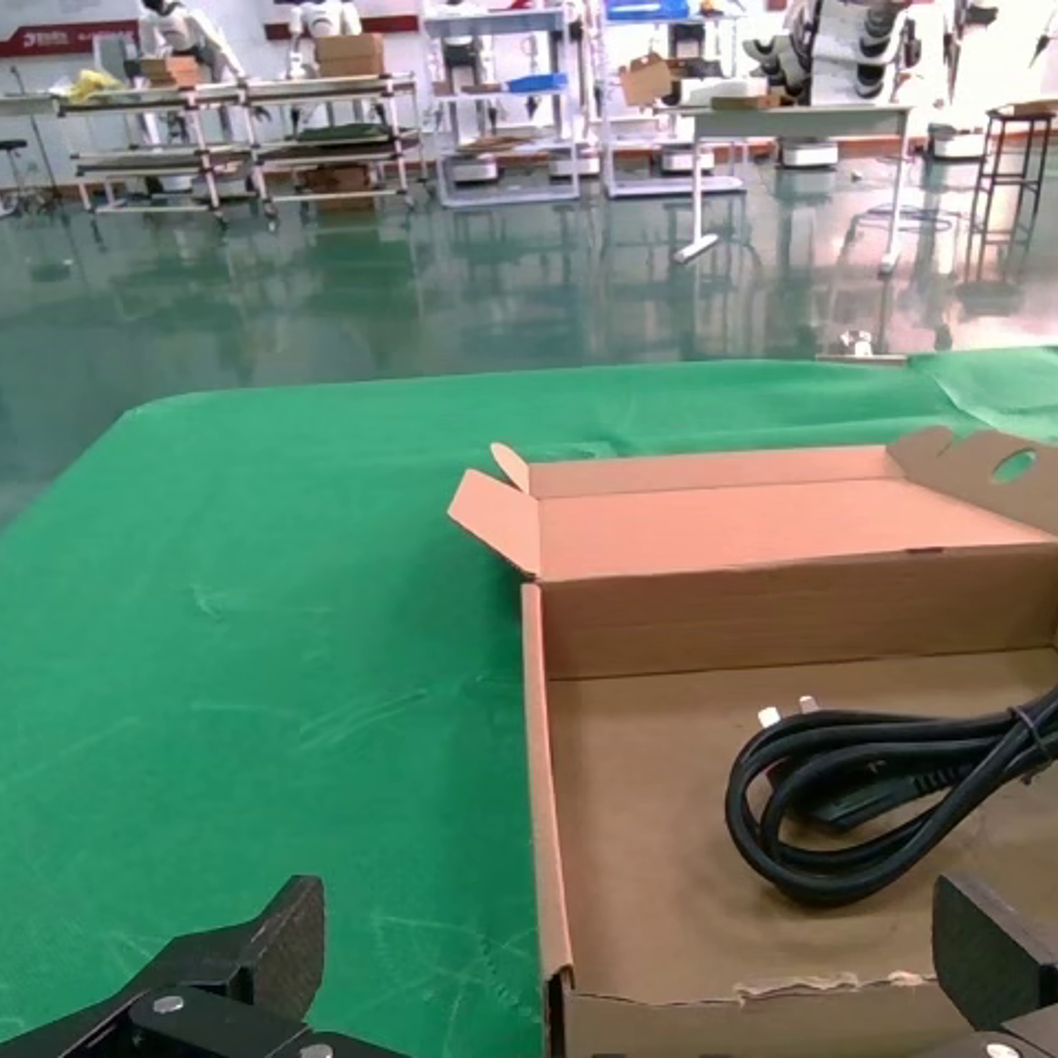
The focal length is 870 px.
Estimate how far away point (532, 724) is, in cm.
28.2
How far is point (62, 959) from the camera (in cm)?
27.2
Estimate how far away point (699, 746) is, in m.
0.36
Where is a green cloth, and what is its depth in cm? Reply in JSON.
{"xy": [221, 673], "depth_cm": 41.7}
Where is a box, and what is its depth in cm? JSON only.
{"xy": [344, 56], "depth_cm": 444.4}
